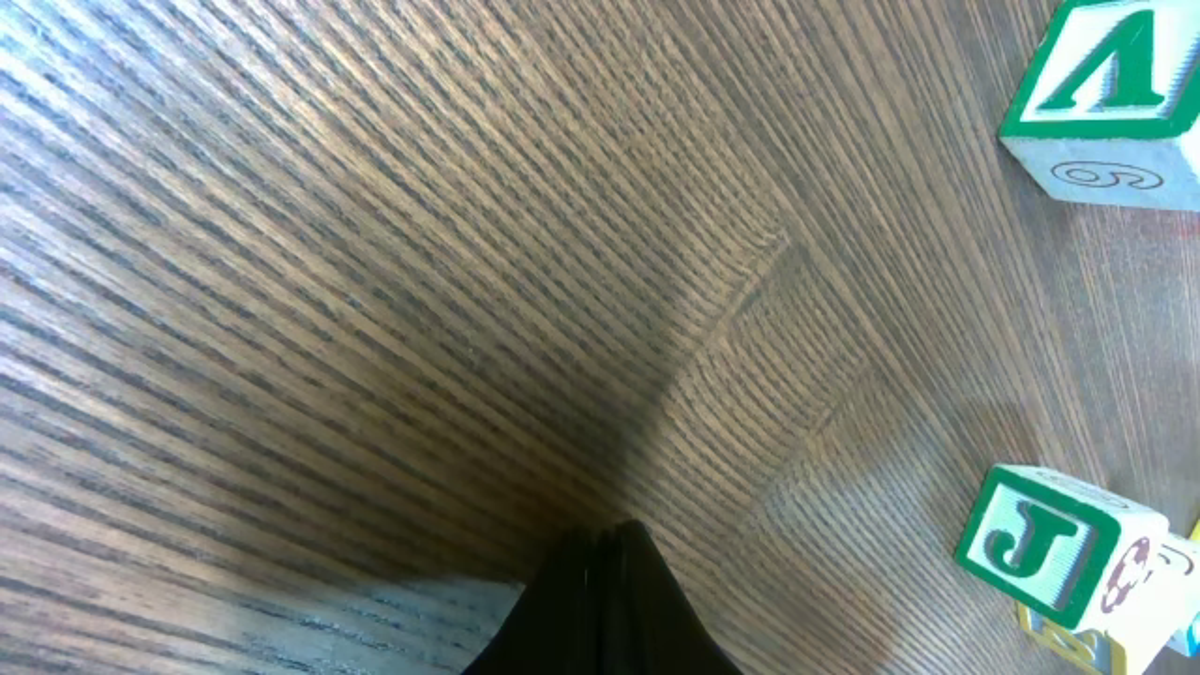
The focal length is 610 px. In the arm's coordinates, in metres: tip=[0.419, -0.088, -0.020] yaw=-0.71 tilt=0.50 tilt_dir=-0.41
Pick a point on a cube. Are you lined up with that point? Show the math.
Cube: at (1060, 542)
Where the gripper would land: (588, 542)
Gap right in the picture ≈ 0.116 m
Gap up in the picture ≈ -0.028 m
Picture right, in the arm's axes = (cos(yaw), sin(yaw)) = (cos(-0.71), sin(-0.71)) = (0.758, -0.652)
Picture up, in the arm's axes = (-sin(yaw), cos(yaw)) = (0.652, 0.758)
Move = gap right * picture right + gap up * picture up = 0.116 * (0.758, -0.652) + (-0.028) * (0.652, 0.758) = (0.070, -0.097) m
Goal = tip + move = (0.419, -0.088) + (0.070, -0.097) = (0.489, -0.185) m
Length of the move = sqrt(0.070^2 + (-0.097)^2) = 0.120 m
Lined up (within 0.02 m)? 0.120 >= 0.02, so no
